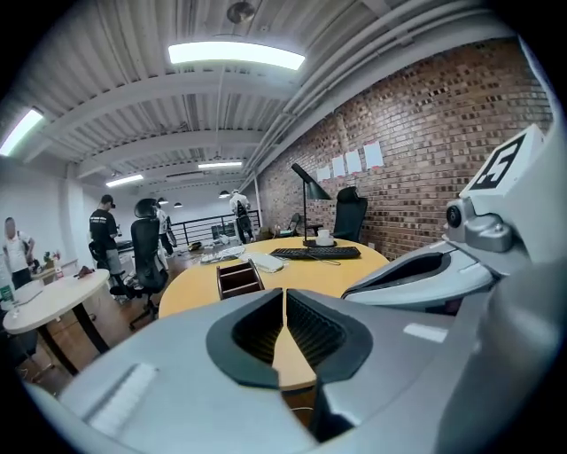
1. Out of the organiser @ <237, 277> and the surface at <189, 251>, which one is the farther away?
That would be the surface at <189, 251>.
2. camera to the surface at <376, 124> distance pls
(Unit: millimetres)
The depth is 1182 mm.
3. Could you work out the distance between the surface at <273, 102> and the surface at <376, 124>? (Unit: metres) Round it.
Roughly 1.98 m.
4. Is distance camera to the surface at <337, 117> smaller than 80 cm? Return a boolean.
false
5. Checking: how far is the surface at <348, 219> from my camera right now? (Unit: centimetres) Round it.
About 144 cm from the camera.
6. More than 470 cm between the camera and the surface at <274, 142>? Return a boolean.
false
